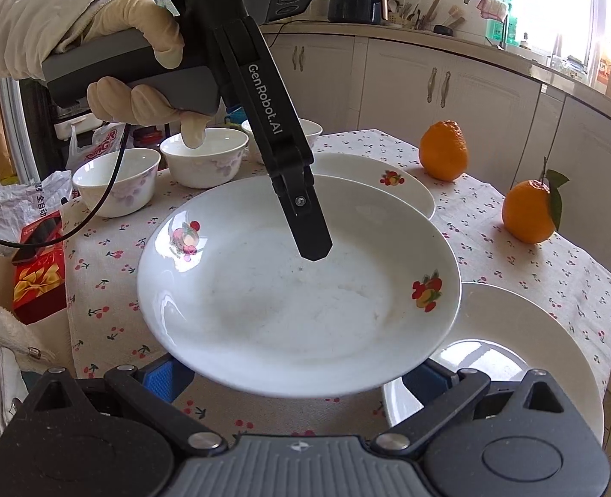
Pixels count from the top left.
In three-dimensional space, how far apart are the red box near x=39, y=276 and the surface at x=338, y=208? I need it in millimeters. Return JSON. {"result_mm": 538}
What's the camera depth reading for the red box near x=39, y=276? I need it in millimeters. Return JSON. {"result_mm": 417}
In terms of depth, which comes first from the camera: the surface at x=509, y=144 or the surface at x=264, y=61? Return JSON. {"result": "surface at x=264, y=61"}
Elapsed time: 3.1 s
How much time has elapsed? The elapsed time is 3.1 s.
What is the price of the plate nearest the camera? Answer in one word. Unknown
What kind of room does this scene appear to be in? It appears to be a kitchen, with pale cabinets and a countertop in the background.
what depth is the surface at x=521, y=243 at
I need it in millimeters. Return JSON. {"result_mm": 351}
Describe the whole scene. A black gripper holds a white plate with small fruit and flower decorations above a table with a patterned cloth. More plates, several bowls and two oranges sit on the table, and a gloved hand is near a second black device labelled GenRobot.AI. Pale cabinets and a bright window are in the background.
